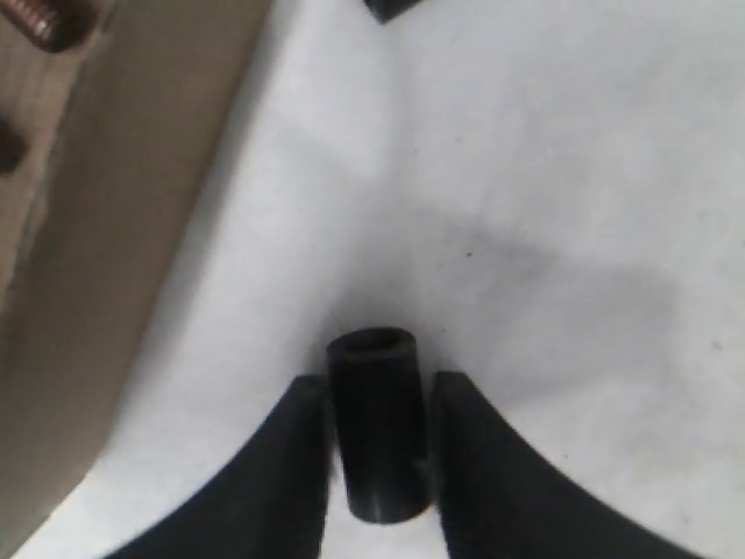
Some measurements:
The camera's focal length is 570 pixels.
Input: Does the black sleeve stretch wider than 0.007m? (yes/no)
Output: yes
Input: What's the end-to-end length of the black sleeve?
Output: Measured end to end, the black sleeve is approximately 0.037m.
